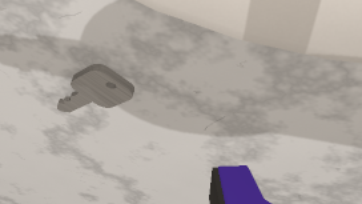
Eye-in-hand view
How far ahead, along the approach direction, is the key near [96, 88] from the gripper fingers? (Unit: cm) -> 5.2
